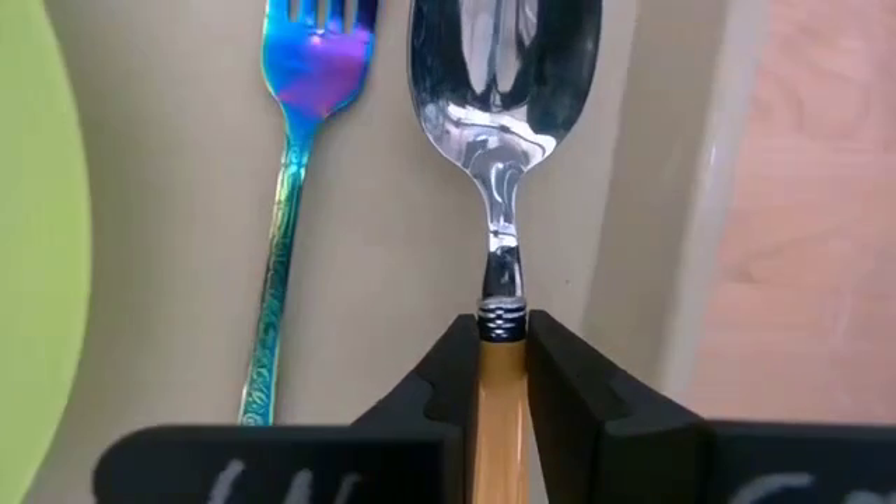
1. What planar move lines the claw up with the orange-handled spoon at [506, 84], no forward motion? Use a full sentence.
The horizontal and vertical correction to target the orange-handled spoon at [506, 84] is 2mm right and 55mm up.
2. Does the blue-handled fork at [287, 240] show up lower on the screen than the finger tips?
No.
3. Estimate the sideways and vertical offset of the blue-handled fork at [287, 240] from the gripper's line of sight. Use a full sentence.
Getting the TCP in line with the blue-handled fork at [287, 240] takes 50mm left and 20mm up.
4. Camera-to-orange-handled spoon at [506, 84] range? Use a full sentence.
From the lens, the orange-handled spoon at [506, 84] is about 102mm away.
